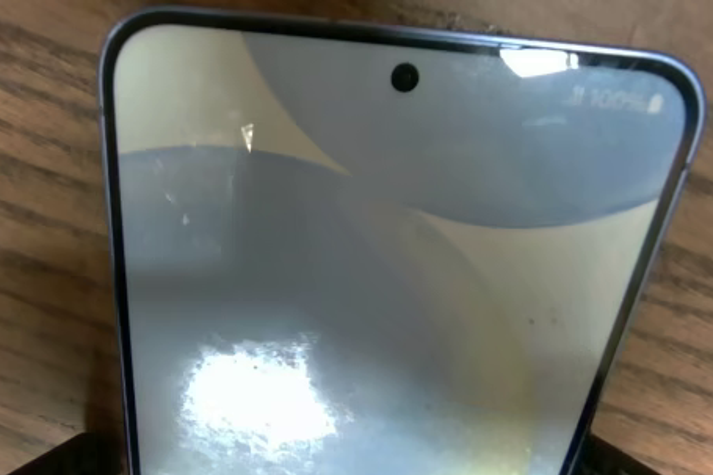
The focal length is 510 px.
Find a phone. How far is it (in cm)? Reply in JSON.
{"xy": [392, 187], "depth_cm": 6.6}
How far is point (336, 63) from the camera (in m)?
0.061
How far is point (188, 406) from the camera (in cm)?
8.1
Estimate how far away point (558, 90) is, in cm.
6.1
